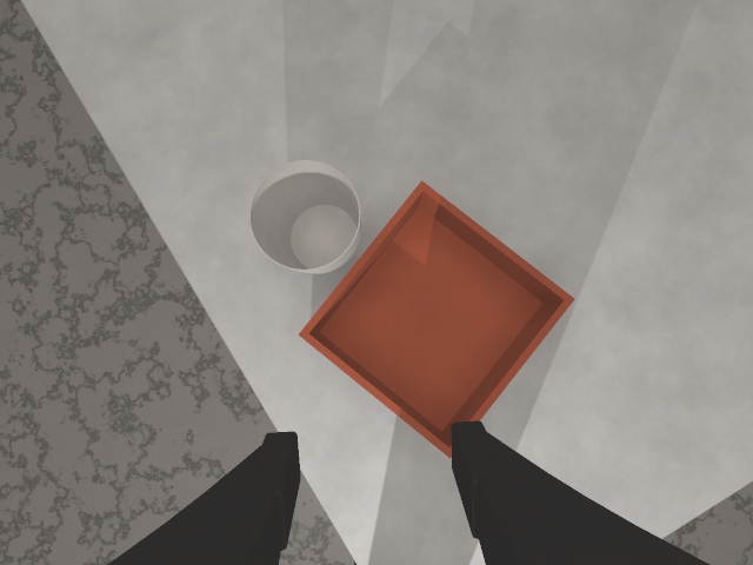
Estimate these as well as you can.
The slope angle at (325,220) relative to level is 0 deg.
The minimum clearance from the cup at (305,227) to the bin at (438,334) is 0.7 cm.
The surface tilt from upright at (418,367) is 90 deg.
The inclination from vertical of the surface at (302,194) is 5 deg.
